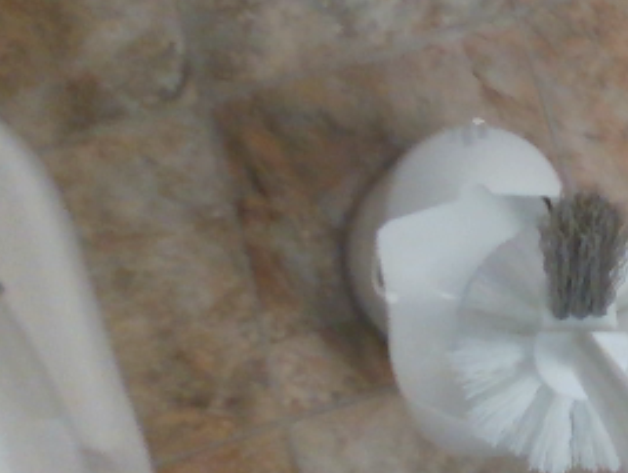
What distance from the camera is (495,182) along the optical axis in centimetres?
66.5

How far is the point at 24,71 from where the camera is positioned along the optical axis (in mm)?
895

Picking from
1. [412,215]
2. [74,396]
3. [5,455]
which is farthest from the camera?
[74,396]

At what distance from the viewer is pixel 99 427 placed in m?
0.835

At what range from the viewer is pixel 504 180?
0.666m

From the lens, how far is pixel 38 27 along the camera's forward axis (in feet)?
2.946

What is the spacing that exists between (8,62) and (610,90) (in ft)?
1.214

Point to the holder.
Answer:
(424, 257)

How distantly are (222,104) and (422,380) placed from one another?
0.263m

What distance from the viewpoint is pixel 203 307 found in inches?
33.87

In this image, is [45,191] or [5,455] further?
[45,191]

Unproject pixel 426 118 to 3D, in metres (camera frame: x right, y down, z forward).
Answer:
(0.069, -0.072, 0.868)

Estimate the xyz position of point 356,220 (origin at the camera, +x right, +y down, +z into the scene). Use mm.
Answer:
(25, -10, 847)

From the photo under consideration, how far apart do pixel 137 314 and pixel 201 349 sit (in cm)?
4.3

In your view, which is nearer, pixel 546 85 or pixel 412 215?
pixel 412 215

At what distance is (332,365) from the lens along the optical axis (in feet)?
2.781

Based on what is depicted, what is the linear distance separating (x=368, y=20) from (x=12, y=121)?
8.82 inches

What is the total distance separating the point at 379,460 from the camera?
32.93 inches
